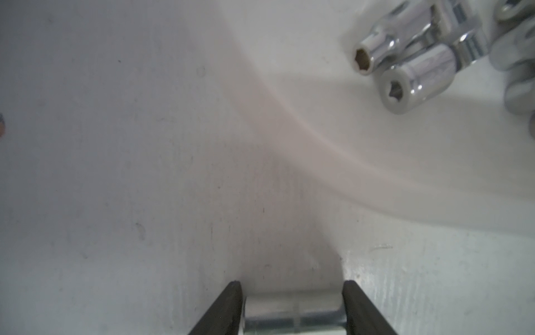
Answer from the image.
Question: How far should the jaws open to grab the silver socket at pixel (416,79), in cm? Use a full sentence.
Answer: The breadth of the silver socket at pixel (416,79) is about 1.8 cm.

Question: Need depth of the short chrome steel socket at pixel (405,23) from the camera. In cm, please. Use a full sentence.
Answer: The camera sees the short chrome steel socket at pixel (405,23) at a depth of 8.2 cm.

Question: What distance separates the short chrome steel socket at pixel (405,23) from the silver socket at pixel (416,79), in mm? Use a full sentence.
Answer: A straight line from the short chrome steel socket at pixel (405,23) to the silver socket at pixel (416,79) would be 25 mm long.

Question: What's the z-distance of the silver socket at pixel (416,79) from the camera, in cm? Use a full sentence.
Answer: The silver socket at pixel (416,79) is at a depth of 7.8 cm.

